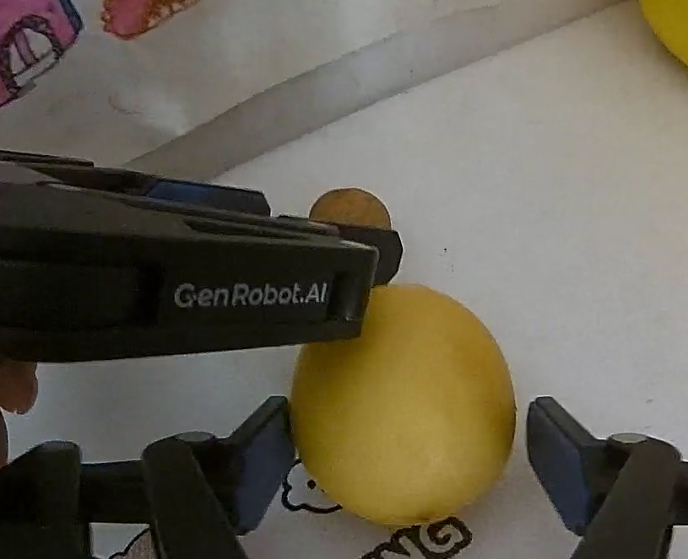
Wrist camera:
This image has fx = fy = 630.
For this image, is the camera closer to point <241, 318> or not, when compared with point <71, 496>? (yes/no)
No
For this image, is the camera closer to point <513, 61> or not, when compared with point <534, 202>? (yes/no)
No
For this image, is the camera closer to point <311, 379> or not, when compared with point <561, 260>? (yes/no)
Yes
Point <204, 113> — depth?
That's 0.233 m.
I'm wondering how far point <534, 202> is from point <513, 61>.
roughly 0.104 m
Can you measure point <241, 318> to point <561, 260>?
They're about 0.142 m apart.
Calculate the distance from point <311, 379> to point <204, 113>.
Around 0.137 m, point to point.
